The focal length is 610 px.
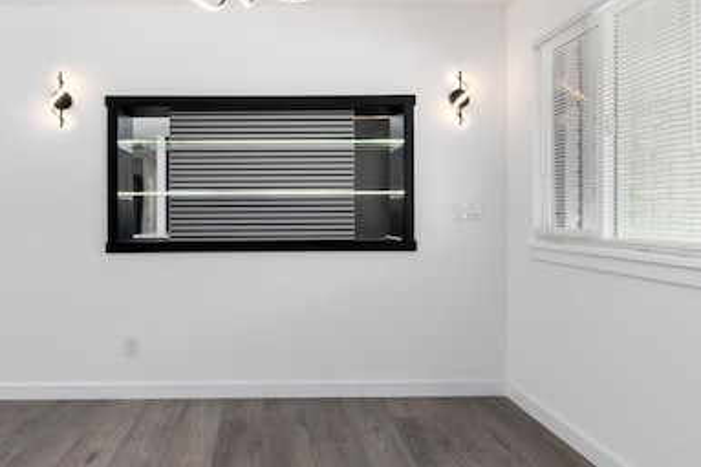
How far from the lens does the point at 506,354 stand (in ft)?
13.2

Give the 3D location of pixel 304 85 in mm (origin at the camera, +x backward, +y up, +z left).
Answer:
(-3797, 929, 297)

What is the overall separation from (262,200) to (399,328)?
1.18 m

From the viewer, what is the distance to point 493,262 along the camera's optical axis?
4.00 m

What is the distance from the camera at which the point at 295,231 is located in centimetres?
384

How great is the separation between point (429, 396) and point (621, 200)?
5.54 ft

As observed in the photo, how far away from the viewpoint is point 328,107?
381 centimetres

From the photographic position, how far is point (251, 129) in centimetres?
380

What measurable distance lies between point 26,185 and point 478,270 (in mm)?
2879

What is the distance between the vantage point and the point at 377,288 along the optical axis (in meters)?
3.87

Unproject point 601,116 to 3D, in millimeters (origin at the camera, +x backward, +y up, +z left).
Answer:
(-3031, 547, -1145)

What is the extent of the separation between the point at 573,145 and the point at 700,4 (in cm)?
101

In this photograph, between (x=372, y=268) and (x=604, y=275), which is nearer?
(x=604, y=275)

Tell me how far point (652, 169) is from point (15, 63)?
3.48m

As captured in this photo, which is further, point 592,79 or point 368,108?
point 368,108

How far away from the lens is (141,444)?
9.61 ft

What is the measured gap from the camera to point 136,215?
3781mm

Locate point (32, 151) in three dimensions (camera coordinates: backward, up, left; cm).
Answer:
(-354, 51, 198)

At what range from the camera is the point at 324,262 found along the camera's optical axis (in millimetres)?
3829

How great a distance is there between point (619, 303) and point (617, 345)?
0.19 m

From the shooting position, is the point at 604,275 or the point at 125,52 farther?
the point at 125,52
